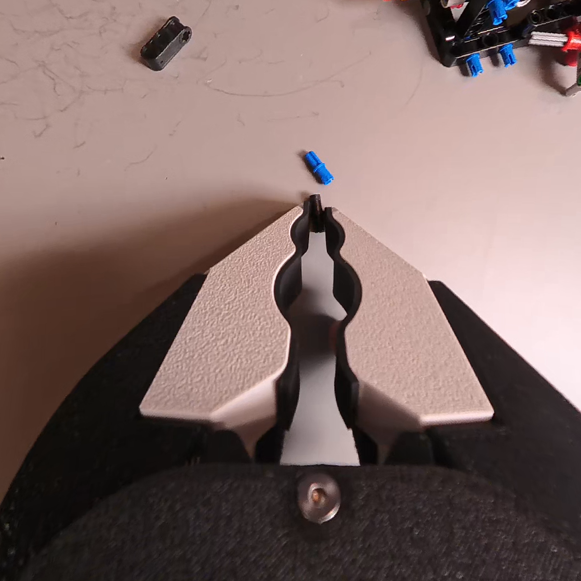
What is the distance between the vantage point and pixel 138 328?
85 mm

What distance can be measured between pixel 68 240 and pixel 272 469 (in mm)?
139

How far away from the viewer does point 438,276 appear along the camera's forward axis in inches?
6.07

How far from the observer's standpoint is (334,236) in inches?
4.81

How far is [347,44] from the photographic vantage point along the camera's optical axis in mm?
148

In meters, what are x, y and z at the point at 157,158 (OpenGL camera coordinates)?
(-0.056, 0.057, -0.152)

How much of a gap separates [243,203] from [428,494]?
0.414 ft

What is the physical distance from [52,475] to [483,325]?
84 millimetres

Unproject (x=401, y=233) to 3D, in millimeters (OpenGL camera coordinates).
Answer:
(49, 26, -153)

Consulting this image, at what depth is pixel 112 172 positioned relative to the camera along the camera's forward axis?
15.3cm

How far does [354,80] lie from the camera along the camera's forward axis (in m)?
0.15

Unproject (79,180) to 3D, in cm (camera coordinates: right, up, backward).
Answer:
(-8.6, 4.7, -15.3)

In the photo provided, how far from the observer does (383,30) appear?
0.484 feet

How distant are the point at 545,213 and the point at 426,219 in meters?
0.06

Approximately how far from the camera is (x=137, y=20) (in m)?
0.15

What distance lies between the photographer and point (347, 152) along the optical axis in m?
0.15
